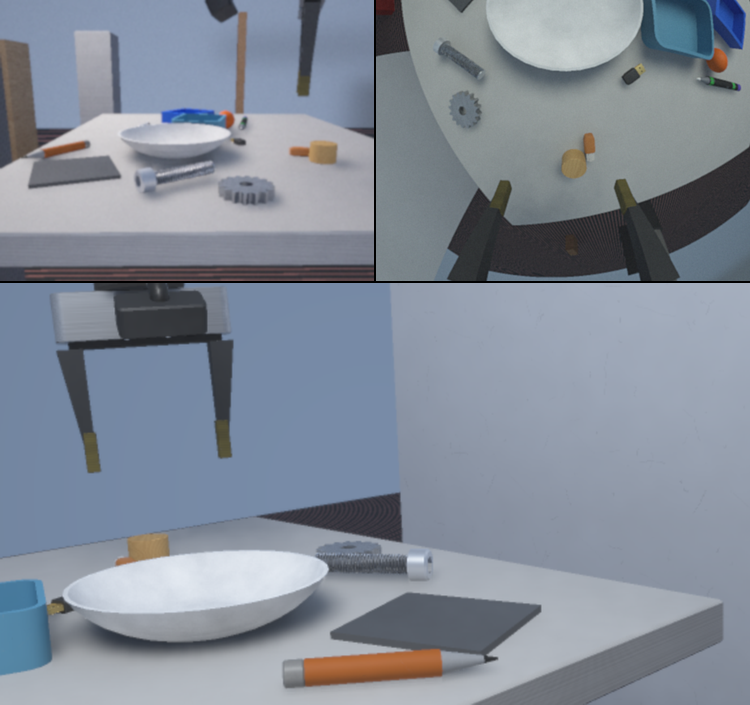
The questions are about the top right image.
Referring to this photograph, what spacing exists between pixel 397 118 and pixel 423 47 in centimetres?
29.5

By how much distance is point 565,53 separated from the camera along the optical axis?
0.157 metres

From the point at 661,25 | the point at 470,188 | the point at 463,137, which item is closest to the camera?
the point at 661,25

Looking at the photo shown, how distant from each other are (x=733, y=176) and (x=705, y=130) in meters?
2.627

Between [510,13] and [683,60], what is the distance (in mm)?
242

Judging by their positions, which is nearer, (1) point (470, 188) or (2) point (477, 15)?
(2) point (477, 15)

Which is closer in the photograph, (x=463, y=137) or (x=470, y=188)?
(x=463, y=137)

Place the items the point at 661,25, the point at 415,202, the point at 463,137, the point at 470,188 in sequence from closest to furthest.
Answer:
1. the point at 661,25
2. the point at 463,137
3. the point at 415,202
4. the point at 470,188

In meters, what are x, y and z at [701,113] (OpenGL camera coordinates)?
(0.242, 0.047, -0.195)

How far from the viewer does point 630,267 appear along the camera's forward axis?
1.120 m

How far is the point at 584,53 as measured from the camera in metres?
0.154

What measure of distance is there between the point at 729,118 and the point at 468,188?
0.829 m

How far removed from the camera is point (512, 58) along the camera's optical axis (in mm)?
172

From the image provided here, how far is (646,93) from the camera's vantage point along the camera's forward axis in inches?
7.42

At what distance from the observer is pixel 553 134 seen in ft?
0.727

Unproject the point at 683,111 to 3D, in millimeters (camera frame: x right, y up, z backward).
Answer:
(194, 46, -197)

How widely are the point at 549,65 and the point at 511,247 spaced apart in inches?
107.37

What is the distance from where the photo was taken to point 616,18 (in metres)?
0.135

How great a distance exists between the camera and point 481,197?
140.3 cm

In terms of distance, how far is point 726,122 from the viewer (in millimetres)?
199

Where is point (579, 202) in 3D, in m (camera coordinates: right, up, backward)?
(0.033, -0.124, -0.293)

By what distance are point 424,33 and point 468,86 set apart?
0.139 meters

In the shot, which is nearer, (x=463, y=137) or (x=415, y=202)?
(x=463, y=137)
